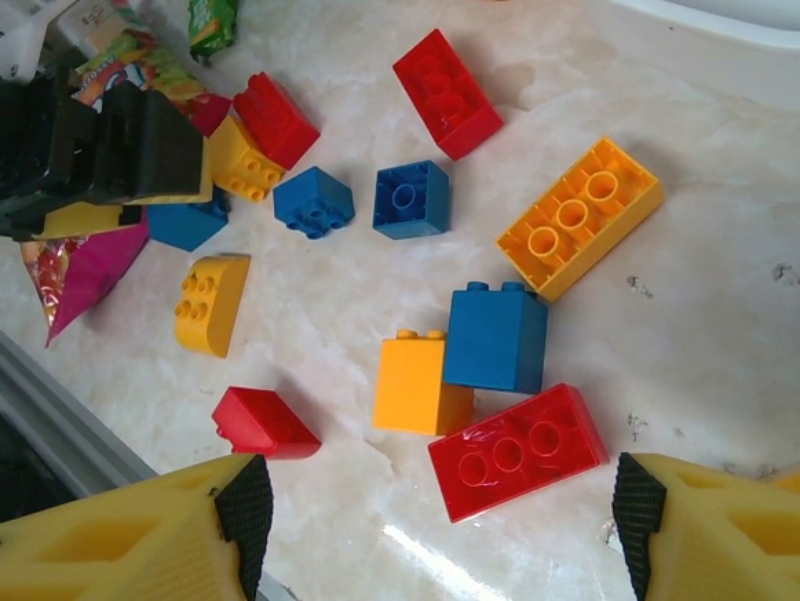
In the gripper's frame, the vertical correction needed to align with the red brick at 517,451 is 0.078 m down.
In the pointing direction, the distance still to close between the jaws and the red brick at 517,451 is 0.088 m.
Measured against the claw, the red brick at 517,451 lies right.
